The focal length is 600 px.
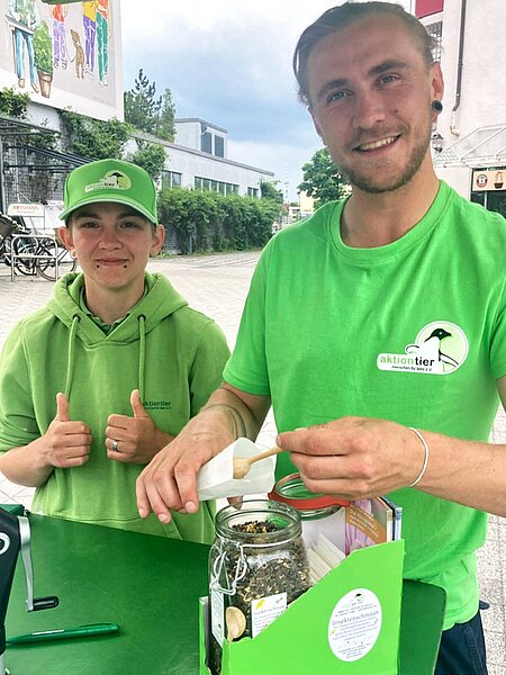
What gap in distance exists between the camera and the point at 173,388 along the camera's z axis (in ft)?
4.59

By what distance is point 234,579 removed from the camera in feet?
1.94

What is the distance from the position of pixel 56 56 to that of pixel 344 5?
15.8 meters

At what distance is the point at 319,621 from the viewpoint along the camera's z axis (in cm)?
58

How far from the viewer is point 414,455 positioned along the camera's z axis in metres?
0.69

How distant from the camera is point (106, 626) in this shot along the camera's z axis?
0.87 meters

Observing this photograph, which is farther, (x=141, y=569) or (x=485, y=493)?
(x=141, y=569)

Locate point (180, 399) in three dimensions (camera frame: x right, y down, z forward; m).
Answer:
(-0.17, 0.14, 1.40)

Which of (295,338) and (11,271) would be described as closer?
(295,338)

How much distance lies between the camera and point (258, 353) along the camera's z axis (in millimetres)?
1144

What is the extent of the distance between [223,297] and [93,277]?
7.75 m

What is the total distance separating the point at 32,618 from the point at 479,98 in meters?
2.45

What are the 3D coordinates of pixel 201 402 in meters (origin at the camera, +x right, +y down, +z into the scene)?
(-0.12, 0.15, 1.42)

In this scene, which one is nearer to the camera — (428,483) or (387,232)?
(428,483)

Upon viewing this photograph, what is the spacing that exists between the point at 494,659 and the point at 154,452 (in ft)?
4.82

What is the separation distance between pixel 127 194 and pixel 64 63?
17.3m

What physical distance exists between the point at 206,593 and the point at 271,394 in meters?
0.36

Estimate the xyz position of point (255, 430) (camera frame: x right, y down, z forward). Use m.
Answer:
(0.01, 0.18, 1.17)

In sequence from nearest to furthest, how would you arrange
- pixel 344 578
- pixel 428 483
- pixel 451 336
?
pixel 344 578 → pixel 428 483 → pixel 451 336

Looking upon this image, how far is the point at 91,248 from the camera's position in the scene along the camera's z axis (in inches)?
53.6

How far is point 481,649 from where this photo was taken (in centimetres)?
101

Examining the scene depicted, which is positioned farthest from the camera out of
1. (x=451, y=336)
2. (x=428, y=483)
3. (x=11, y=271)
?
(x=11, y=271)

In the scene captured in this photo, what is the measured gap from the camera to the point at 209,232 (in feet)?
67.4
